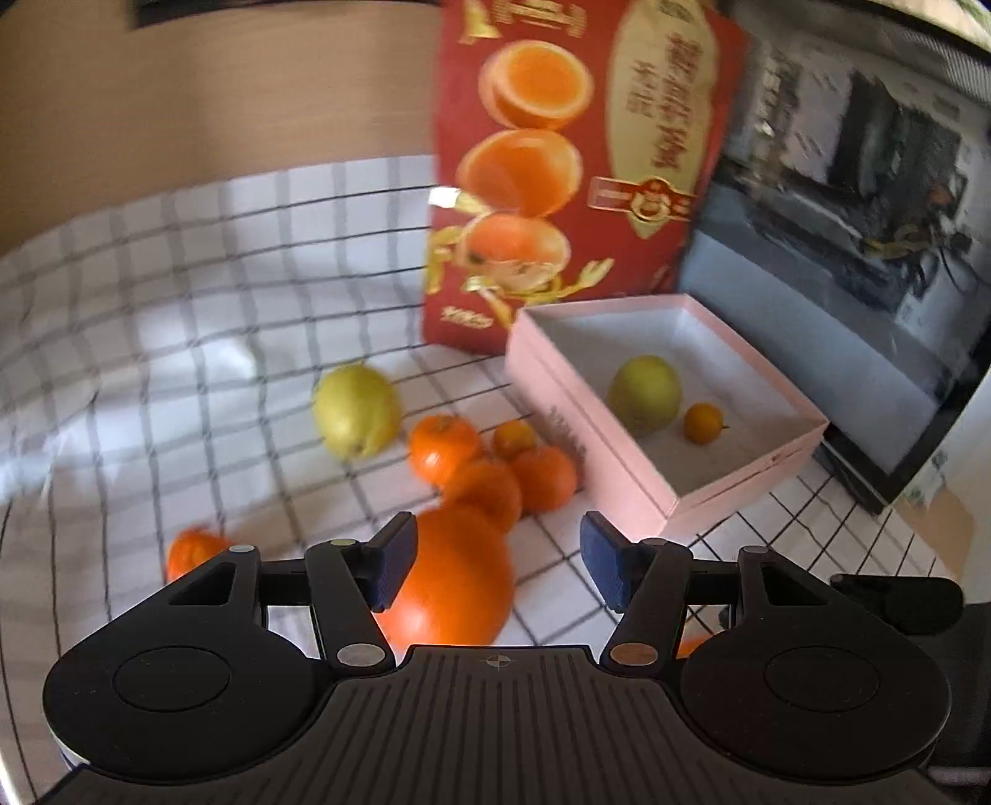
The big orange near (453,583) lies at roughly 0.184 metres from the camera.
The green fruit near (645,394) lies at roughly 0.327 metres from the camera.
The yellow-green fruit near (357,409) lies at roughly 0.273 metres from the camera.
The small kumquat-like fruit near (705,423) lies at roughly 0.344 metres from the camera.
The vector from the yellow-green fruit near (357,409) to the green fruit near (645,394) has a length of 0.201 metres.
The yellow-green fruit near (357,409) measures 0.056 metres across.
